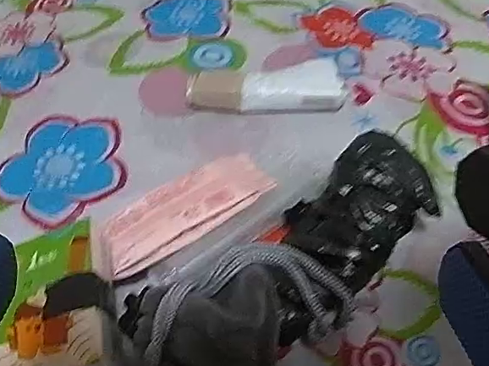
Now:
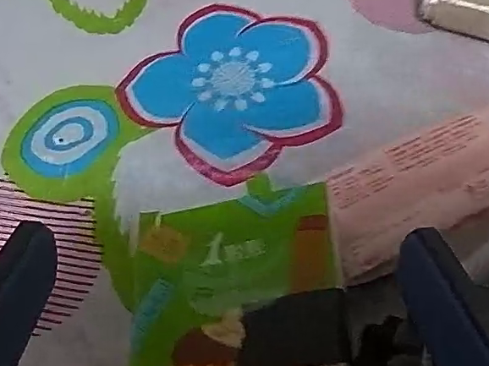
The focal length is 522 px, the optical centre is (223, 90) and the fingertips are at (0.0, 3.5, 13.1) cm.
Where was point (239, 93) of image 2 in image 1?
[62, 175]
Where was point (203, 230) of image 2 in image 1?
[30, 251]
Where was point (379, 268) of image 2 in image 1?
[133, 266]
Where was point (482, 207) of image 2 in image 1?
[193, 224]
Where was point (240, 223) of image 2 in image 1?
[47, 245]
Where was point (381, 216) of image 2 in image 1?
[134, 236]
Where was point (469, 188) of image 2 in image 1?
[186, 214]
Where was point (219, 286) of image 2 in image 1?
[35, 277]
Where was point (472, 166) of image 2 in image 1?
[191, 200]
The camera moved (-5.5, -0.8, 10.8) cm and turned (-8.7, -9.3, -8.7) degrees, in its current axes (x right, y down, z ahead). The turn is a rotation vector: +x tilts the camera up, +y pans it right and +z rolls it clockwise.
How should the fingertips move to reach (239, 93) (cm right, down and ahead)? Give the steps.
Match in image 1: (62, 175)
Lens distortion: too large to triangulate
Depth by eye ≈ 20.1 cm
Right of the camera = (x - centre x) * depth / focal length = (239 - 223) * 20.1 / 522 = 0.6 cm
Down from the camera = (y - centre y) * depth / focal length = (93 - 90) * 20.1 / 522 = 0.1 cm
Offset = (right, down, depth) - fingertips = (0.6, 0.1, 20.1) - (0.0, 3.5, 13.1) = (0.6, -3.4, 7.0) cm
Between the fingers? no
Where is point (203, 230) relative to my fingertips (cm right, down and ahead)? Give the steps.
Match in image 1: (30, 251)
Lens distortion: too large to triangulate
Depth by eye ≈ 13.0 cm
Right of the camera = (x - centre x) * depth / focal length = (203 - 223) * 13.0 / 522 = -0.5 cm
Down from the camera = (y - centre y) * depth / focal length = (230 - 90) * 13.0 / 522 = 3.5 cm
Offset = (right, down, depth) - fingertips = (-0.5, 3.5, 13.0) - (0.0, 3.5, 13.1) = (-0.5, 0.0, -0.1) cm
Between the fingers? yes
